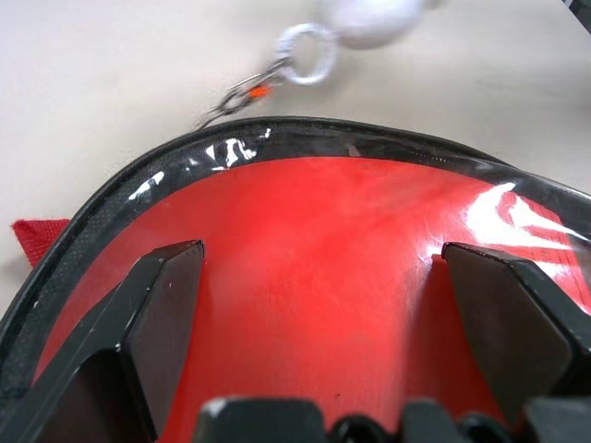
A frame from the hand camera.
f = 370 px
From where the picture was taken, the spot at (x=353, y=265) is about 10.6 centimeters away.
Between the spot at (x=274, y=289) and the spot at (x=147, y=293), the one closer to the camera is the spot at (x=147, y=293).
Of the spot at (x=259, y=366) and the spot at (x=133, y=333), the camera is closer to the spot at (x=133, y=333).
The real-world distance between the spot at (x=147, y=293) and the spot at (x=353, y=265) is approximately 5.9 centimeters.
